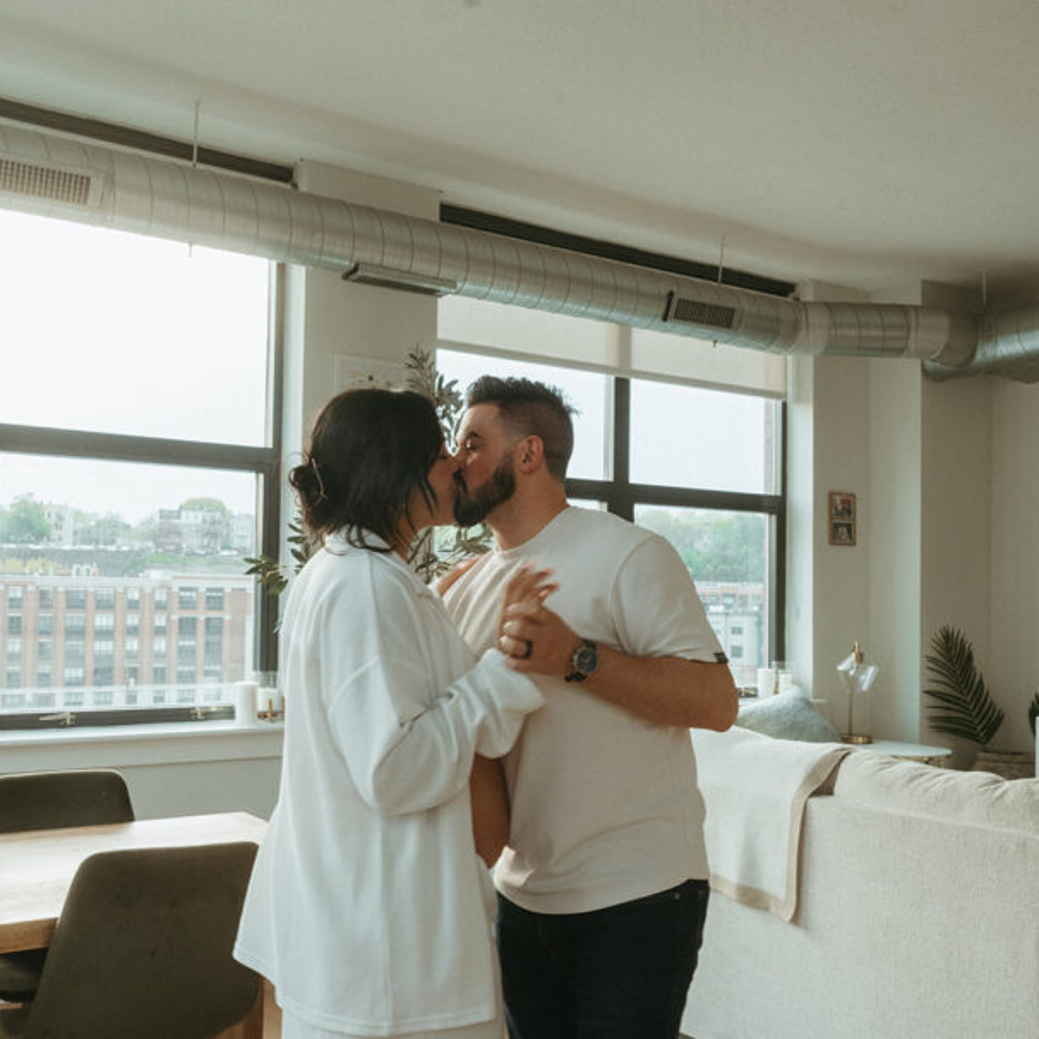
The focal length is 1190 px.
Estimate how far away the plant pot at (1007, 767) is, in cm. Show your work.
Edge pixels: (973, 764), (1035, 767)
True size ≈ 33.7 cm
Apparent size = √((1035 − 973)² + (767 − 764)²) = 62 px
Distance from the camera = focal length × true size ÷ apparent size = 1190 × 33.7 ÷ 62 = 646.8 cm
